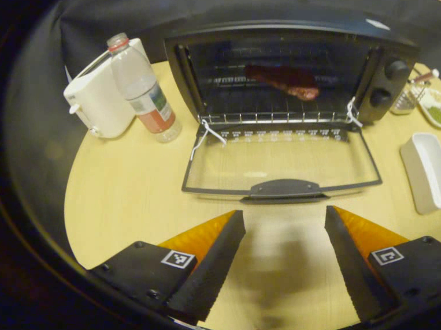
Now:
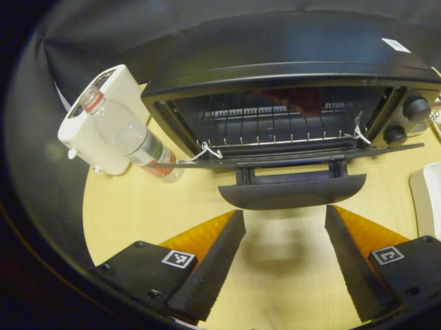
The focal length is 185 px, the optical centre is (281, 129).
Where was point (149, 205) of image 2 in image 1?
[143, 168]
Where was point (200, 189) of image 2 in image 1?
[196, 152]
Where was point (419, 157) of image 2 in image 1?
[410, 135]
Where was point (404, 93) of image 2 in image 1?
[383, 53]
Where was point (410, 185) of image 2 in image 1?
[402, 159]
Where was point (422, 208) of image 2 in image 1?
[416, 180]
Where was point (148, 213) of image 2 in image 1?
[140, 176]
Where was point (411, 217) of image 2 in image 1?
[405, 190]
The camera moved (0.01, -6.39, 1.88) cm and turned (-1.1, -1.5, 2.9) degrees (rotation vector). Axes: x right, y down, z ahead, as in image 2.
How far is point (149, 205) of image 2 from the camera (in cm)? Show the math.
Same point in image 1: (143, 168)
Lens distortion: too large to triangulate
Depth by eye ≈ 23.3 cm
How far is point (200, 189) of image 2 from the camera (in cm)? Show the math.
Same point in image 1: (196, 152)
Lens distortion: too large to triangulate
Depth by eye ≈ 25.6 cm
